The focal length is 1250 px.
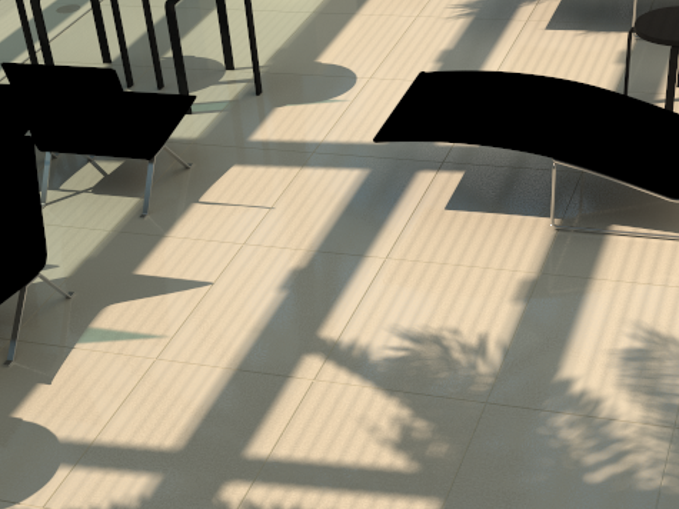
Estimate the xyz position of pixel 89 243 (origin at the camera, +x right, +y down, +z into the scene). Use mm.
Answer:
(-1408, -51, 7156)

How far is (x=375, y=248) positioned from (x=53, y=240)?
1.85 meters

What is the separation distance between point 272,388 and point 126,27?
5.06 metres

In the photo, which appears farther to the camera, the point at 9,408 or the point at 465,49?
the point at 465,49

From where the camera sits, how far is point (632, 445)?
5219 mm

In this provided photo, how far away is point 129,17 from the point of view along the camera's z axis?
33.7 feet

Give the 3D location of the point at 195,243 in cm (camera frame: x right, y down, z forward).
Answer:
(-80, -5, 706)

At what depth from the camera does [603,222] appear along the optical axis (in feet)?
22.6

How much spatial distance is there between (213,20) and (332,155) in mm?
2639

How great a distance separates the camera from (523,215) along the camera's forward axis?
7.02 m

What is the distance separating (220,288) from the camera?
6616mm

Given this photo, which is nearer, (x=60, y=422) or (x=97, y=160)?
(x=60, y=422)

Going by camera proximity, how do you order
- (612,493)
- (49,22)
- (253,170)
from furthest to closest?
(49,22) → (253,170) → (612,493)

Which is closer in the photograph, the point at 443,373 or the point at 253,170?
the point at 443,373

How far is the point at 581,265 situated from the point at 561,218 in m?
0.51

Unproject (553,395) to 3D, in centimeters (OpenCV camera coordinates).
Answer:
(96, 62, 557)

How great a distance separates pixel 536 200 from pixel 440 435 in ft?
7.10

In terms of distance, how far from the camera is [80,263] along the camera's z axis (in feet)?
22.9

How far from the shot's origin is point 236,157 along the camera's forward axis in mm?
7954

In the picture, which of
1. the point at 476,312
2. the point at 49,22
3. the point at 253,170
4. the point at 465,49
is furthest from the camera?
the point at 49,22

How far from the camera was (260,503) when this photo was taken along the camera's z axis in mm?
5076

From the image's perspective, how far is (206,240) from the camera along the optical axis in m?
7.07

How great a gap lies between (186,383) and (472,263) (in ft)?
5.53
